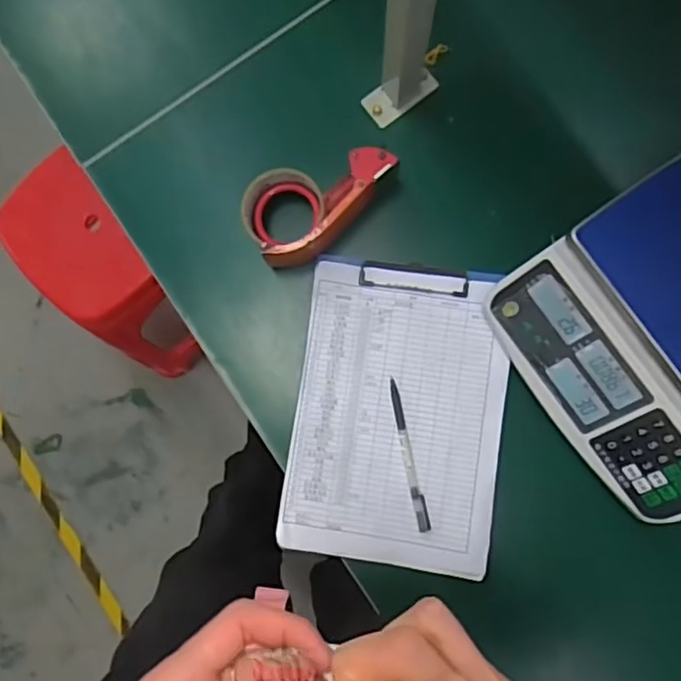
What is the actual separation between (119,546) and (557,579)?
1.001 metres

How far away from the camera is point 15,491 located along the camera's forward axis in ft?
4.777

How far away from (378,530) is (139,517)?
97.4 cm

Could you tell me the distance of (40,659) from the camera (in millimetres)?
1411

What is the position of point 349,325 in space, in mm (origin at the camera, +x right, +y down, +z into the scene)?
(9, -16, 669)

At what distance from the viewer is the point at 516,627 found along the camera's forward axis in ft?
2.990

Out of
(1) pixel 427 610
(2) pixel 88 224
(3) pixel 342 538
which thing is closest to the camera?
(1) pixel 427 610

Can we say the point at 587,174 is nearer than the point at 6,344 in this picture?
Yes

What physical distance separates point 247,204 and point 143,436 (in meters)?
0.960

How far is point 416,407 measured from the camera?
0.660 m

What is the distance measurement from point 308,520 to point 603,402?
31.4cm

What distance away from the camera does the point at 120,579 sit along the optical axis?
1433mm

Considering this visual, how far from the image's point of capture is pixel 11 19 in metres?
0.716

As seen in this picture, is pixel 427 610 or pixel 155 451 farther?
pixel 155 451

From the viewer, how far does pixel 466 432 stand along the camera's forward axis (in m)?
0.653

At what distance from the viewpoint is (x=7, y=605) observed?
144.3 centimetres

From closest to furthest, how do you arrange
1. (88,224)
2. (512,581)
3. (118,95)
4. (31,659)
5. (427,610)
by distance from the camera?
(427,610) < (118,95) < (512,581) < (88,224) < (31,659)

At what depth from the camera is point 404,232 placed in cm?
68.0

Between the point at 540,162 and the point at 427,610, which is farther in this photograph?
the point at 540,162

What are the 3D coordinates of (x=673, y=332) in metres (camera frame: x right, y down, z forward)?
(0.290, -0.007, 0.544)

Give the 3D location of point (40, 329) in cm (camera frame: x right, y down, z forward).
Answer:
(-72.6, -2.7, 151.4)

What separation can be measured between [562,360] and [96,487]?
1226 mm

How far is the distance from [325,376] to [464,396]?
5.80 inches
